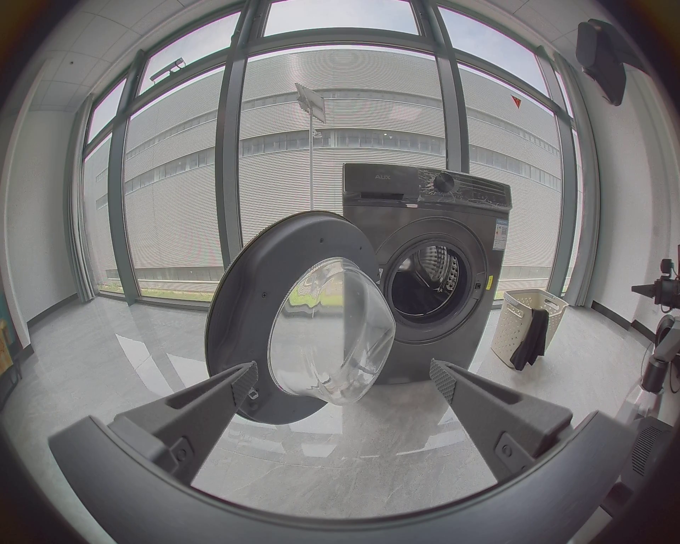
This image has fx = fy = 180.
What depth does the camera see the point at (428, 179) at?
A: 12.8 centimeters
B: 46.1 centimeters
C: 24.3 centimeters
B
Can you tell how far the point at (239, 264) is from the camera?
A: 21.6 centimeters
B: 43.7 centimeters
A
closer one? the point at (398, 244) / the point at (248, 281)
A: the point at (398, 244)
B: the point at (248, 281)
B
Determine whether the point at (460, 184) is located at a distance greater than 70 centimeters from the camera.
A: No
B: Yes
A
